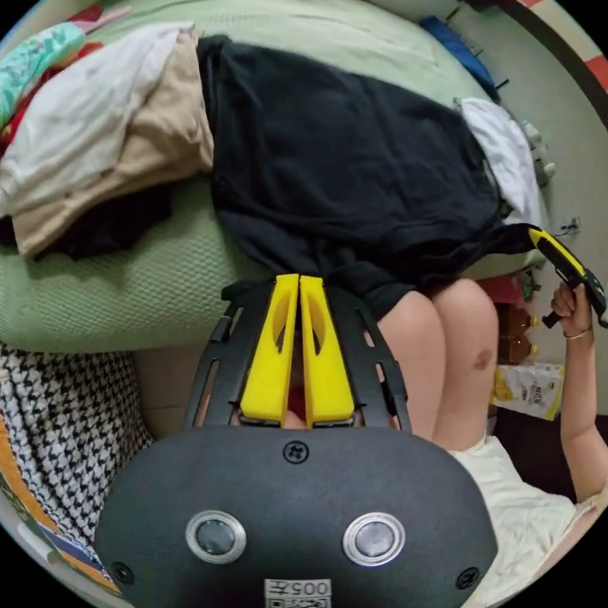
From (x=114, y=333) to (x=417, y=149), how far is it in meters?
0.55

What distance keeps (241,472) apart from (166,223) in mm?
244

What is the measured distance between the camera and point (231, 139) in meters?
0.19

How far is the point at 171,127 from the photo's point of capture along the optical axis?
0.409ft

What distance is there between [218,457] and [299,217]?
0.23m

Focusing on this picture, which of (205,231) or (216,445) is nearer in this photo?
(216,445)

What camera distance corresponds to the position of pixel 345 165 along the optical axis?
242mm

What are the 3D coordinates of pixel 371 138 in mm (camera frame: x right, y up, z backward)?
(105, 249, -255)

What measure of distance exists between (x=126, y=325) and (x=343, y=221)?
0.29 metres

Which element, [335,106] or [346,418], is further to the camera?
[335,106]

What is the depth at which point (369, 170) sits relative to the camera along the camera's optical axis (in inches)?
9.95

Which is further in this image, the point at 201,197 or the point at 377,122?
the point at 377,122

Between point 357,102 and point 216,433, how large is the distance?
16.98 inches

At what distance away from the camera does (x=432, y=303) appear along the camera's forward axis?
256mm

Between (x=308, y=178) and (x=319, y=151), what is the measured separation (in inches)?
1.83

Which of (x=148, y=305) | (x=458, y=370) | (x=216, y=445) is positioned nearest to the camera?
(x=216, y=445)

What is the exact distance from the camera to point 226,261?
0.741 feet

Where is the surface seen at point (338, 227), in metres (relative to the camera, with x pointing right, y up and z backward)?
(0.042, 0.091, -0.241)

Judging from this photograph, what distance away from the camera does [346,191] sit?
0.24 metres

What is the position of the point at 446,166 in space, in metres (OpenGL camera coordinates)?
(0.280, 0.262, -0.310)

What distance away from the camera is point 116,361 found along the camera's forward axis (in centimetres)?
44.1

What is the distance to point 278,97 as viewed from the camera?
8.16 inches

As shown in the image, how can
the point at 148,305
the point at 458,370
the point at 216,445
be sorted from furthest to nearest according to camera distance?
1. the point at 458,370
2. the point at 148,305
3. the point at 216,445
